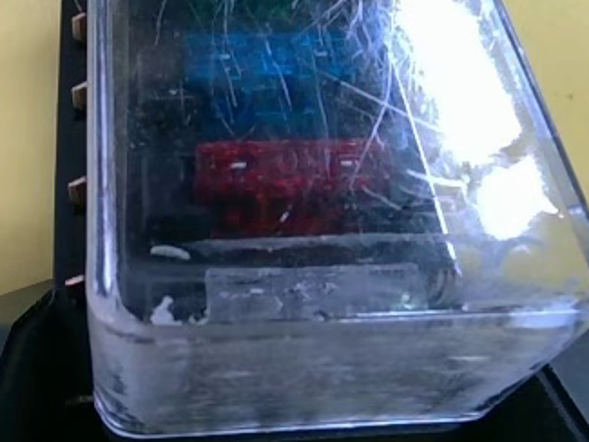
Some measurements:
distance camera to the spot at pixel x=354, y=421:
0.07 meters
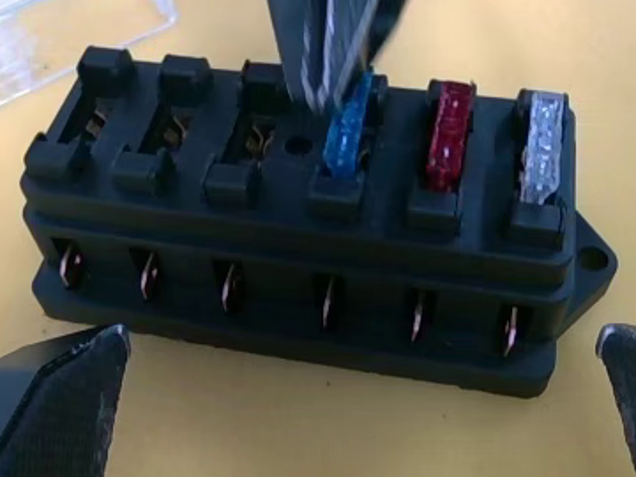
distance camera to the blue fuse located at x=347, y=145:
0.11 meters
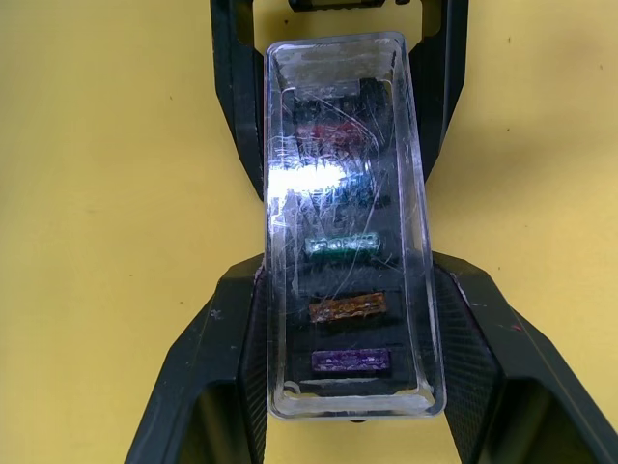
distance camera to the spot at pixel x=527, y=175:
0.12 meters
